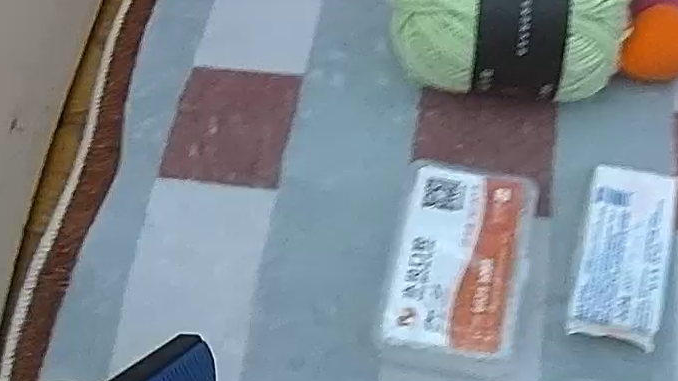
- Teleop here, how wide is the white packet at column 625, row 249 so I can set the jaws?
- 4.2 cm.
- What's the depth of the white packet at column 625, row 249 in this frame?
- 32.9 cm.
